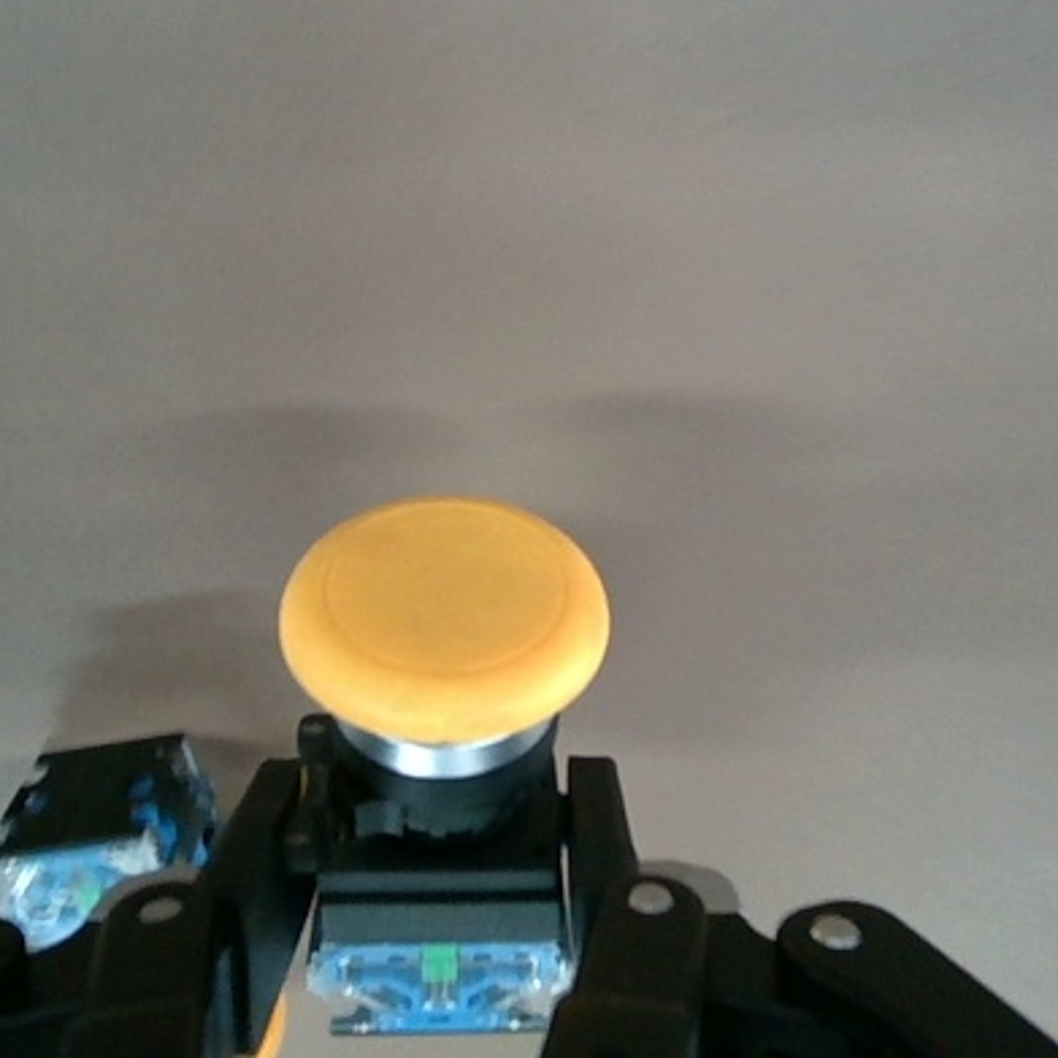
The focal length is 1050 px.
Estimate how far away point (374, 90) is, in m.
0.156
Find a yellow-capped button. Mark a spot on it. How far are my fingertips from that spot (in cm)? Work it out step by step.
Where the fingertips would meet: pixel (437, 816), depth ≈ 16.4 cm
Yellow-capped button: pixel (437, 618), depth ≈ 12.2 cm
Ahead = object depth - fingertip depth = 12.2 - 16.4 = -4.2 cm
Right of the fingertips ≈ 0.3 cm
Down from the fingertips ≈ -3.9 cm
Straight-line distance = sqrt(ahead^2 + right^2 + down^2) = sqrt((-4.2)^2 + 0.3^2 + (-3.9)^2) = 5.7 cm
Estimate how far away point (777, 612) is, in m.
0.203
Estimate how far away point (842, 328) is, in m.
0.175
